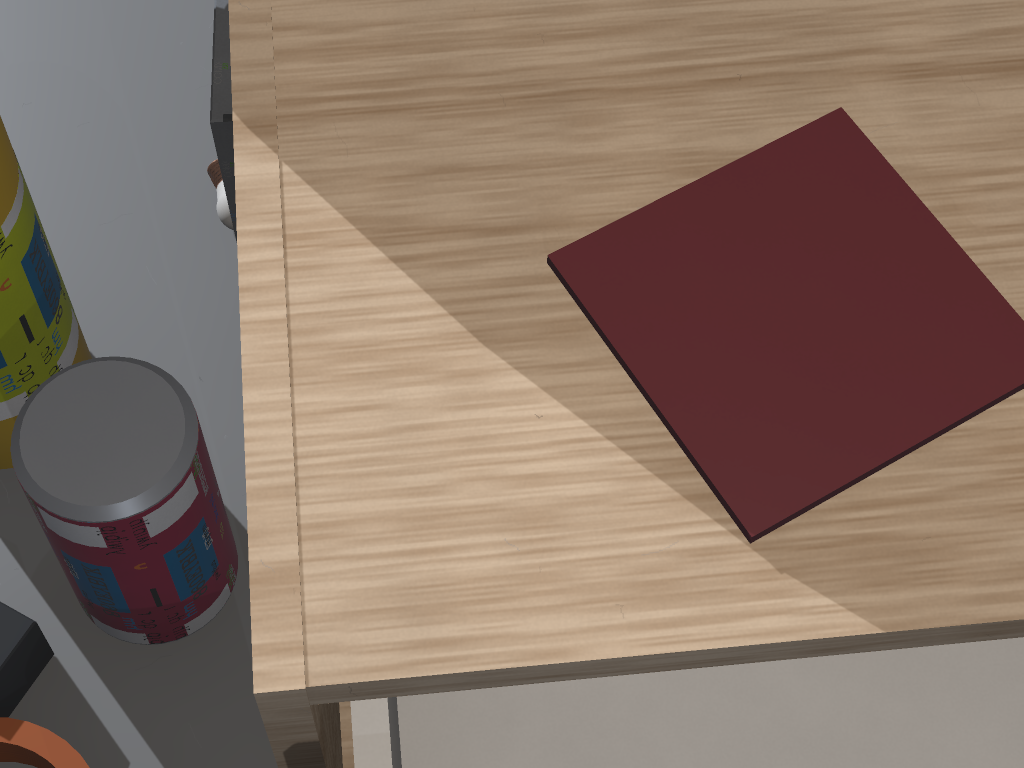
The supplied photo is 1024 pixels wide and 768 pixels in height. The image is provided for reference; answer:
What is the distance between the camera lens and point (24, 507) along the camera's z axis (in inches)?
31.29

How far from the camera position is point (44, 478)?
2.182 feet

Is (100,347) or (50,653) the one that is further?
(100,347)

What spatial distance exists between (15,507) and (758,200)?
453mm

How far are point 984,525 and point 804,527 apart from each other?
3.8 cm

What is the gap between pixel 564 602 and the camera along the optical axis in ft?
1.29

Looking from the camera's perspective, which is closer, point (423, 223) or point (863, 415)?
point (863, 415)

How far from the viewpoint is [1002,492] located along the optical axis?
0.40 m

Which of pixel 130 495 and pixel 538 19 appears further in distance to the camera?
pixel 130 495

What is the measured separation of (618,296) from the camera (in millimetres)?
424

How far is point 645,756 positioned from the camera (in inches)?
19.35

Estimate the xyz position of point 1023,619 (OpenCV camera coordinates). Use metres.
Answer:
(0.104, 0.048, 0.390)

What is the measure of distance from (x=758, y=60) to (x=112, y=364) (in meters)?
0.31

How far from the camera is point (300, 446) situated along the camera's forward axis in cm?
41.0

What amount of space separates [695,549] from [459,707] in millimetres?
123

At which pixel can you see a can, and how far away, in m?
(127, 497), 0.661 m

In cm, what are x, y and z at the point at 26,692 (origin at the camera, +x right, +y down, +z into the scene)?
(-19.1, 12.1, 75.4)

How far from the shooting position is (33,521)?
31.16 inches
